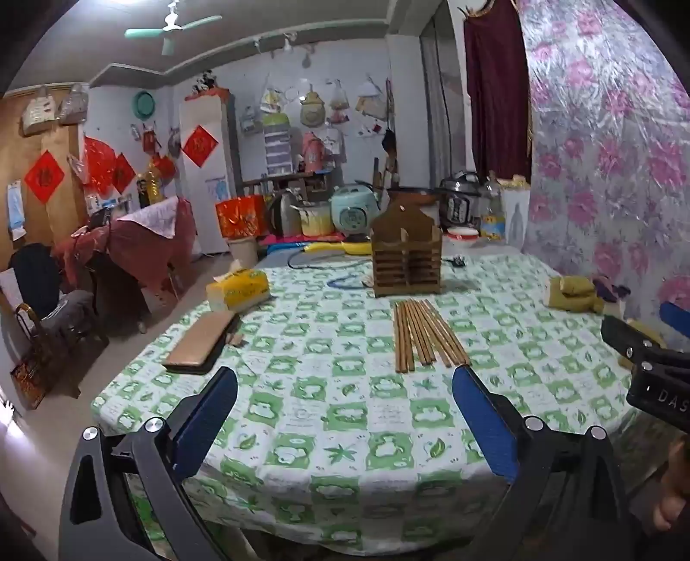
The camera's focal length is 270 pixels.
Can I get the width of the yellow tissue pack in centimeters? 8.4
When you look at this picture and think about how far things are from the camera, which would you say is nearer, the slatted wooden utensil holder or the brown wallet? brown wallet
